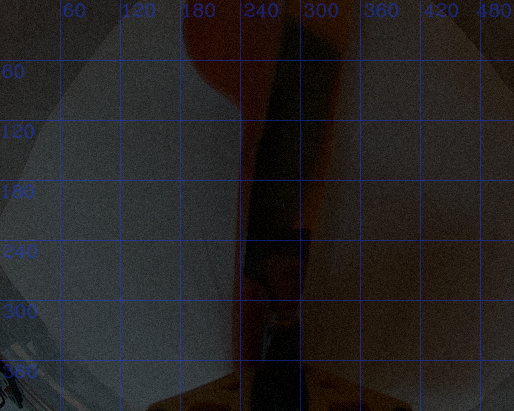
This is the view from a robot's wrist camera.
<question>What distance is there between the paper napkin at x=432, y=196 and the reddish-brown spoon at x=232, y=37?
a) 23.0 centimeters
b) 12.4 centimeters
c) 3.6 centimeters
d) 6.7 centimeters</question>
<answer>d</answer>
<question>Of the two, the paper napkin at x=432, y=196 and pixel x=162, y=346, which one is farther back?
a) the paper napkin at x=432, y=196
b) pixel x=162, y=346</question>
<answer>b</answer>
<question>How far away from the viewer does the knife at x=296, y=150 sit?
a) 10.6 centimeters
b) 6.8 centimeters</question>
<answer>b</answer>
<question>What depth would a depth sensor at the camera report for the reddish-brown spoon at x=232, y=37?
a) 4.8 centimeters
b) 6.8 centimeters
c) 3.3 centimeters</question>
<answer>b</answer>
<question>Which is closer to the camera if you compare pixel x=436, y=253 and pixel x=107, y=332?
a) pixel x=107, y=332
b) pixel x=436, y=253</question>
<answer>b</answer>
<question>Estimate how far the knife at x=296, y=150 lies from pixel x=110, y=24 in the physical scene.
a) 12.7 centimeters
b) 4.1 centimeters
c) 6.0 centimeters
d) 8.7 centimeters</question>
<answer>d</answer>
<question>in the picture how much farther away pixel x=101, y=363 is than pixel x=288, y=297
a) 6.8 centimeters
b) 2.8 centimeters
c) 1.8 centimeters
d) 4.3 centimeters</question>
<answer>d</answer>
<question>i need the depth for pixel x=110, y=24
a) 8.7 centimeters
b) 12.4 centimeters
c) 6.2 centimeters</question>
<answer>a</answer>
